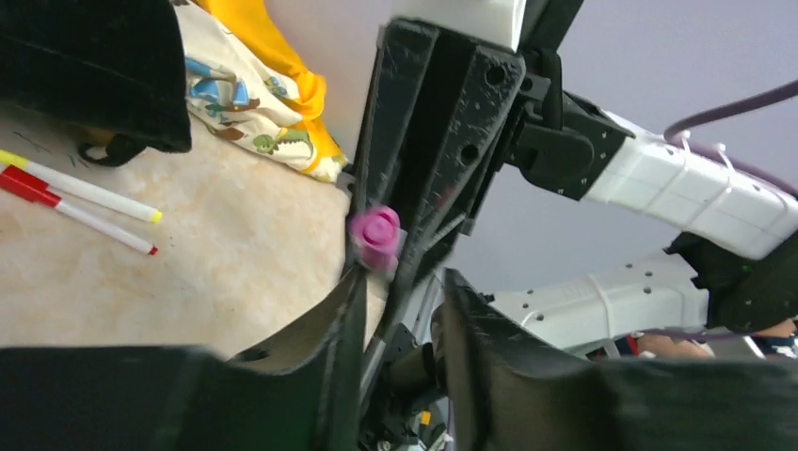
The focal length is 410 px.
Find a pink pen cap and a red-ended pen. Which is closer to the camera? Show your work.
Pink pen cap: at (375, 230), depth ≈ 12.0 cm
Red-ended pen: at (21, 183), depth ≈ 26.5 cm
Comparison: 12.0 < 26.5
Answer: pink pen cap
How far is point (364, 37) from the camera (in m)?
0.656
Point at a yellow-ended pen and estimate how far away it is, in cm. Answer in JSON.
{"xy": [62, 182], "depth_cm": 28.8}
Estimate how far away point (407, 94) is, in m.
0.169
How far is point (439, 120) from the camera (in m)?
0.182
